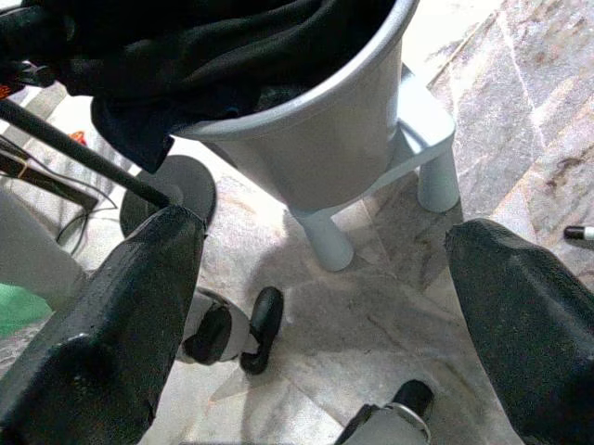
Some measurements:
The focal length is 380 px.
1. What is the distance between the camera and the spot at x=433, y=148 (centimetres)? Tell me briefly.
59.1 cm.
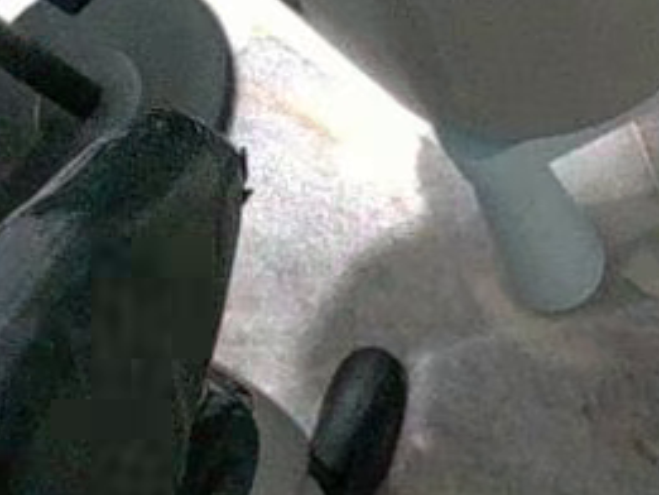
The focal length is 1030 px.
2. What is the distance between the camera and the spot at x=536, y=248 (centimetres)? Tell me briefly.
71.8 cm.
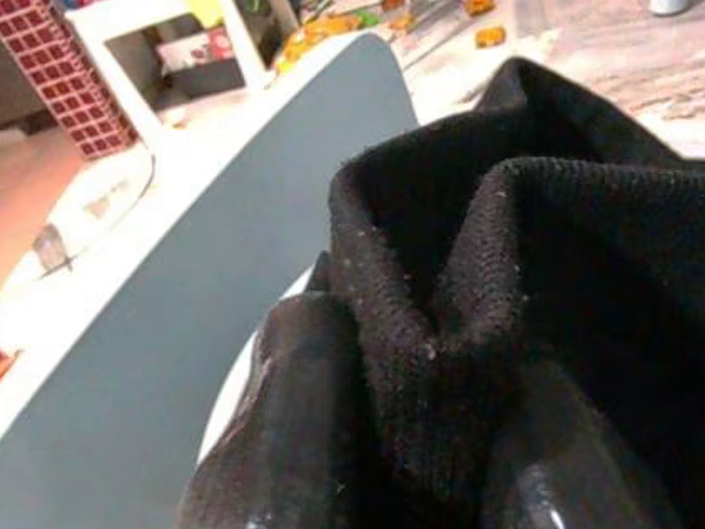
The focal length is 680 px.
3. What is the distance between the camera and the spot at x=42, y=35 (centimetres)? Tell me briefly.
176.3 cm.
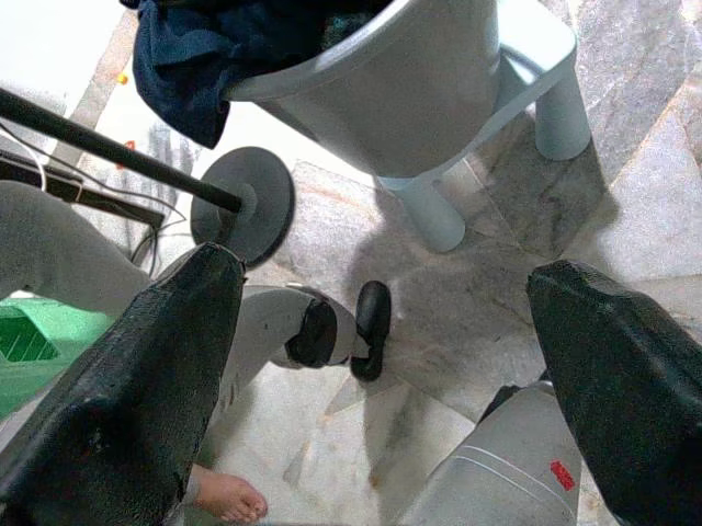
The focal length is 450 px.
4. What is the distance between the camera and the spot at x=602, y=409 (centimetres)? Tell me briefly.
7.4 cm.
